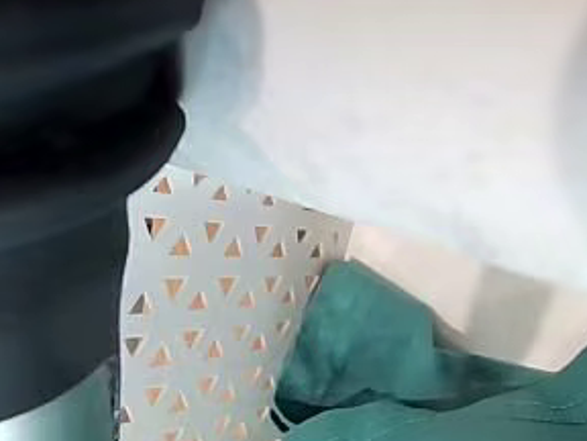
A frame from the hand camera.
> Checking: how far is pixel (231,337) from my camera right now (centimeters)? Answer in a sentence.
Pixel (231,337) lies at roughly 22.7cm from the camera.
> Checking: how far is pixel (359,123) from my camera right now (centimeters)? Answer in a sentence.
Pixel (359,123) lies at roughly 5.1cm from the camera.
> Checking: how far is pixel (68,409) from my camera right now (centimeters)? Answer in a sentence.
Pixel (68,409) lies at roughly 6.7cm from the camera.
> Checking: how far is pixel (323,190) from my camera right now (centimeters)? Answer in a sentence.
Pixel (323,190) lies at roughly 5.9cm from the camera.
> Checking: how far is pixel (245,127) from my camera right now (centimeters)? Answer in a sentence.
Pixel (245,127) lies at roughly 6.1cm from the camera.
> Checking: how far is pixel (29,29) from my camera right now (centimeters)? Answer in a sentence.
Pixel (29,29) lies at roughly 4.1cm from the camera.
